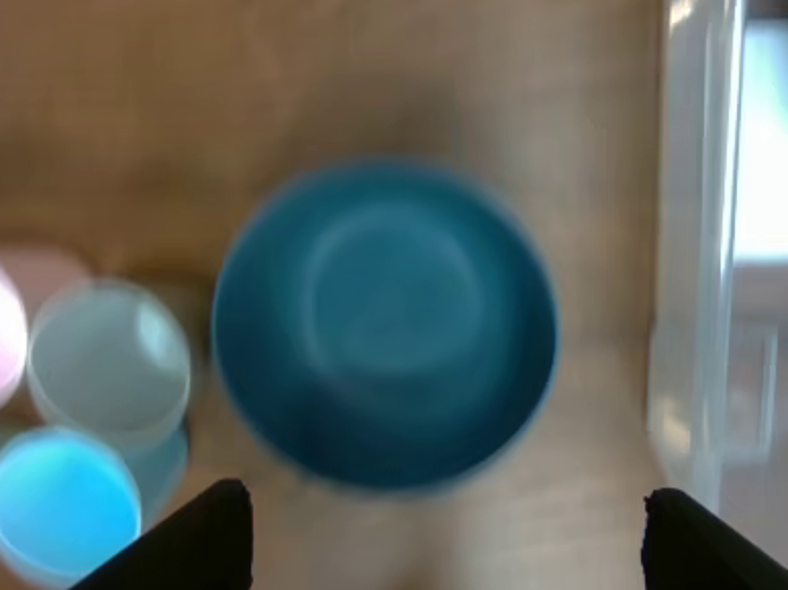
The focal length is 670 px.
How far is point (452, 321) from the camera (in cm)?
38.1
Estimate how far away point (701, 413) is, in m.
0.257
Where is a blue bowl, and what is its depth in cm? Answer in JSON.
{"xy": [384, 325], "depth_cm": 38.2}
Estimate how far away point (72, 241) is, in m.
0.379
